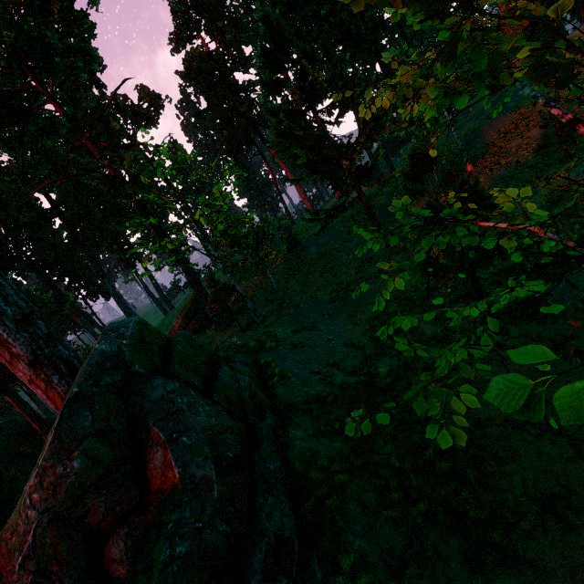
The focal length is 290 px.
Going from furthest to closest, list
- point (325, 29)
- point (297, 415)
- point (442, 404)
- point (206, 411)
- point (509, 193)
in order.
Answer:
point (325, 29), point (297, 415), point (442, 404), point (206, 411), point (509, 193)

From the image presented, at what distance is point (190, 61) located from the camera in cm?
3247

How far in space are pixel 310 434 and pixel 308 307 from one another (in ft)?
34.6

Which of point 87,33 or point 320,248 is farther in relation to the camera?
point 320,248

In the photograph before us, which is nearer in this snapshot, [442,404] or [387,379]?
[442,404]

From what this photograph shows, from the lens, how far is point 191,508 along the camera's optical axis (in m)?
4.62

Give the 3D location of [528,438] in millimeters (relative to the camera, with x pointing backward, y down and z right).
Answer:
(-5523, 2770, 4479)

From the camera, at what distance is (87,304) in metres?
53.8

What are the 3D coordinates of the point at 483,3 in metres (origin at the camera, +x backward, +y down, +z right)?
(-3.48, -3.44, 2.28)

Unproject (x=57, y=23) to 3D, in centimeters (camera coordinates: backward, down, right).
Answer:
(-1326, -1220, -1063)

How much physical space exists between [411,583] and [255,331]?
36.7 feet

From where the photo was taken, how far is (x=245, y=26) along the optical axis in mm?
36312

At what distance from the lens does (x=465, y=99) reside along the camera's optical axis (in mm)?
3857

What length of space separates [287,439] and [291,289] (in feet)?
60.0

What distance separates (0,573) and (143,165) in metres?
17.2

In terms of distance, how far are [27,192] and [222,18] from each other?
107 ft

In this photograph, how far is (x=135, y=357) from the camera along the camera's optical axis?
279 inches

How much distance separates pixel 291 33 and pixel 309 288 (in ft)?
57.0

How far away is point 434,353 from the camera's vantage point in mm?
2492

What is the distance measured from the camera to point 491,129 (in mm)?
24969

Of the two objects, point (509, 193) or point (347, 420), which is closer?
point (509, 193)

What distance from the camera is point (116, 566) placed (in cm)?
453

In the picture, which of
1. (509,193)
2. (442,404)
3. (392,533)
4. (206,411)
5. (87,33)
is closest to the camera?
(509,193)
